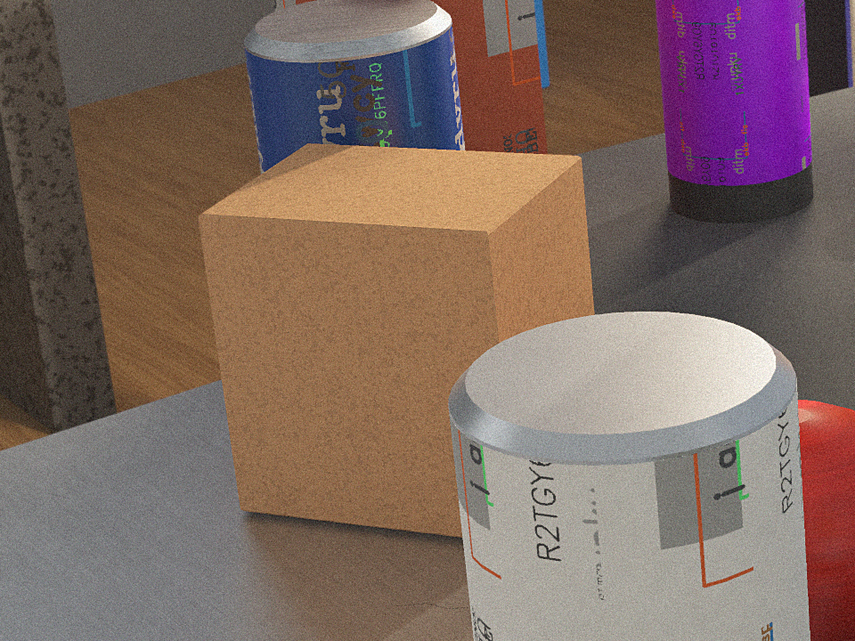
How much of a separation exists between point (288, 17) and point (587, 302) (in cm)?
14.2

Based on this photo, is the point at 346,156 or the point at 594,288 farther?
the point at 594,288

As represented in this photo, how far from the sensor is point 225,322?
2.324ft

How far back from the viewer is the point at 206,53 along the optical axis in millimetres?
4436

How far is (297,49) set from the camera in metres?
0.75

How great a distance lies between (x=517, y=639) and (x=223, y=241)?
21.5cm

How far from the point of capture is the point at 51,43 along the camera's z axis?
111.19 inches

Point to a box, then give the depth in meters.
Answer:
(379, 316), 0.684 meters

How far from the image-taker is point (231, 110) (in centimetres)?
420.2

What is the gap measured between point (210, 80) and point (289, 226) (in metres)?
3.75

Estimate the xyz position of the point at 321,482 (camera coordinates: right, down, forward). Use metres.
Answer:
(-0.031, 0.047, 0.715)

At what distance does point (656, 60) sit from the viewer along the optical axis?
422.3 cm

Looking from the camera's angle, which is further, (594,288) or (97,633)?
(594,288)

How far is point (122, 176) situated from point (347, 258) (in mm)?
3272

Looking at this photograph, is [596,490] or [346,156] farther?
[346,156]

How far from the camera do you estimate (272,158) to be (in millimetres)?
774

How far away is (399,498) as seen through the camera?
705 mm

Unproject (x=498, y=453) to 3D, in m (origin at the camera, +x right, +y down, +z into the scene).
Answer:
(0.014, 0.027, 0.502)
